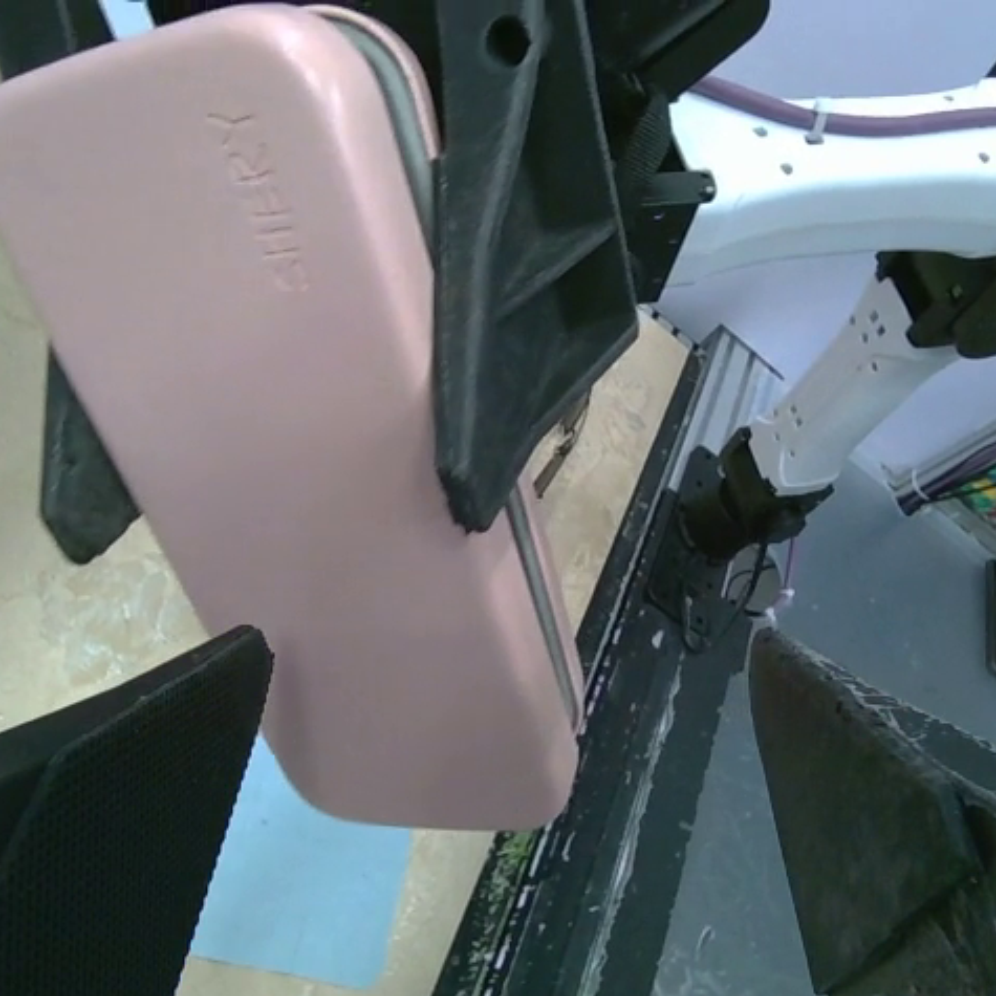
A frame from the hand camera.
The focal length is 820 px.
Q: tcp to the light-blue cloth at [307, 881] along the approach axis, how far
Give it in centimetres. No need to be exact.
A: 7 centimetres ahead.
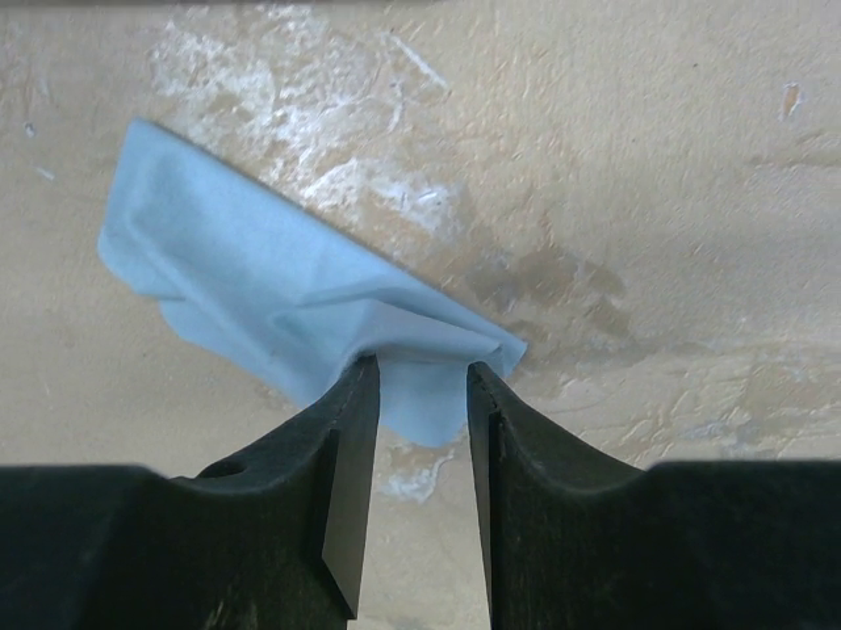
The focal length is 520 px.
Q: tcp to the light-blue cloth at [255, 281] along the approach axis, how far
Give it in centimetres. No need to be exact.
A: 3 centimetres ahead.
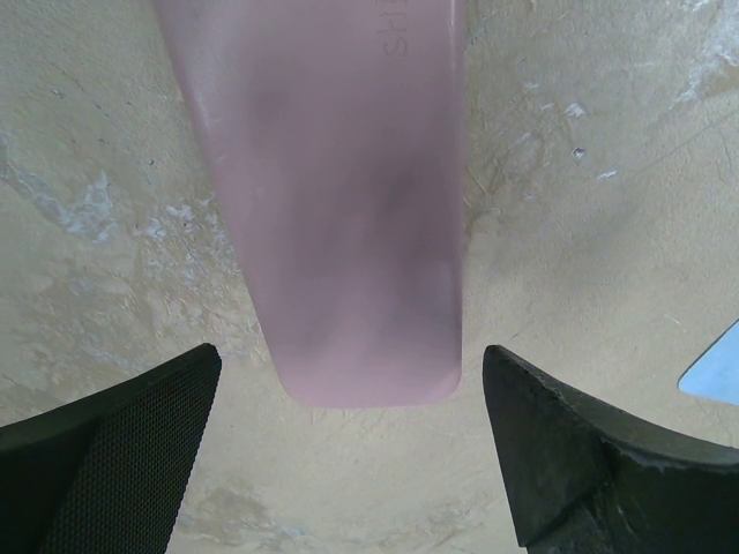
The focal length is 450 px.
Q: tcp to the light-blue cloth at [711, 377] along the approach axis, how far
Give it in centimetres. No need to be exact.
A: 2 centimetres ahead.
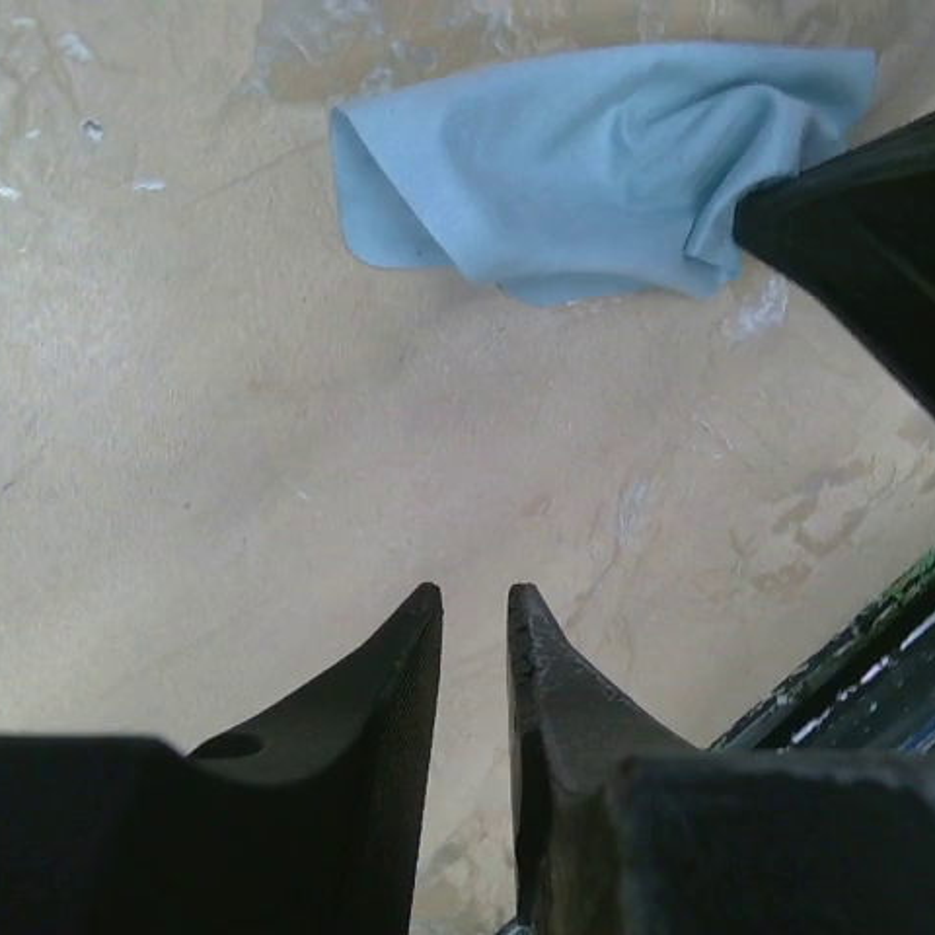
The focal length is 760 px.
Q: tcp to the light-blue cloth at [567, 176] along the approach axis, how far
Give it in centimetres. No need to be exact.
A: 9 centimetres ahead.
